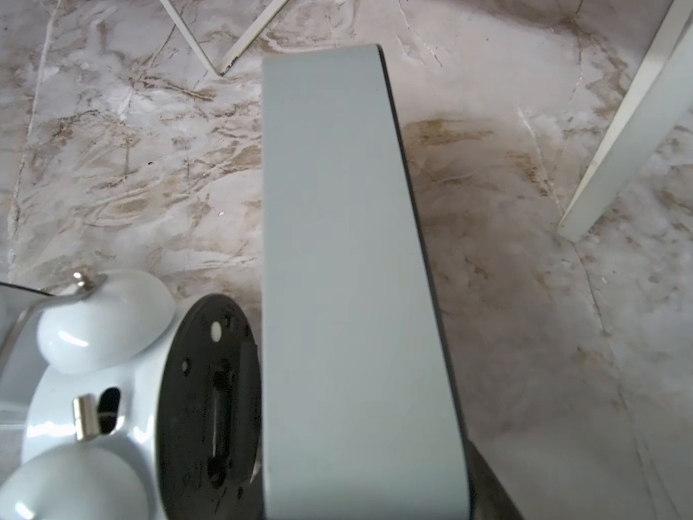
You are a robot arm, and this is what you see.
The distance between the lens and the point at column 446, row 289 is 0.18 m.
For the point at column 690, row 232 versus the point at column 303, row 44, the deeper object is the point at column 303, row 44.
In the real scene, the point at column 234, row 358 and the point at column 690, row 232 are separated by 0.23 m, point to point.
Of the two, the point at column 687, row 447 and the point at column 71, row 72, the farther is the point at column 71, row 72.
